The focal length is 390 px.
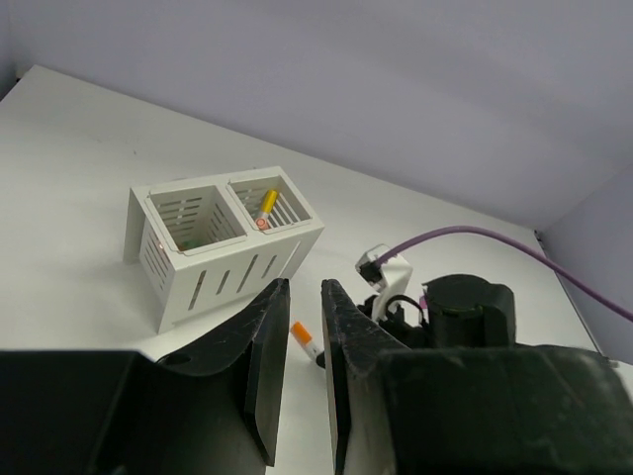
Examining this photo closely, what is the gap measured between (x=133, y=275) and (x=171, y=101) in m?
0.373

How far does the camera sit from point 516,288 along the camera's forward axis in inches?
31.34

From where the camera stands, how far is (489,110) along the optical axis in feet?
2.452

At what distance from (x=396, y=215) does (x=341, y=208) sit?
128 millimetres

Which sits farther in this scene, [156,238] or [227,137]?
[227,137]

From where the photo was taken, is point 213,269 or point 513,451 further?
point 213,269

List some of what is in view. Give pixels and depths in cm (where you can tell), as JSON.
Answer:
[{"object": "white table", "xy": [80, 149], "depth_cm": 54.3}, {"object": "orange-capped pen", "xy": [304, 339], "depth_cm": 50.2}, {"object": "white slatted box", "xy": [232, 267], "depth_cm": 41.1}, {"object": "yellow-capped pen", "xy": [266, 204], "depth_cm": 49.5}, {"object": "purple cable", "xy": [465, 229]}]

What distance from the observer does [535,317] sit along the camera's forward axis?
29.98 inches

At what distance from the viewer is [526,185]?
0.909m

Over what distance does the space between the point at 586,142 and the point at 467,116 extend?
11.57 inches

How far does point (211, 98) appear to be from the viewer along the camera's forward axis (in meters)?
0.689

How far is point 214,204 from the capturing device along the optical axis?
44.7 cm

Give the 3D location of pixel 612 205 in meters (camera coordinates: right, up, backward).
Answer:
(0.679, 0.087, -0.886)

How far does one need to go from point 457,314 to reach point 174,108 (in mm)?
617

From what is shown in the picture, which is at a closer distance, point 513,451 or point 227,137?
point 513,451

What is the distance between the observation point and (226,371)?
6.0 cm

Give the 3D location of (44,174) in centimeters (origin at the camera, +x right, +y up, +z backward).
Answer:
(-35.5, 8.8, -49.4)

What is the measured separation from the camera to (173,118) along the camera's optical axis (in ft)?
2.206
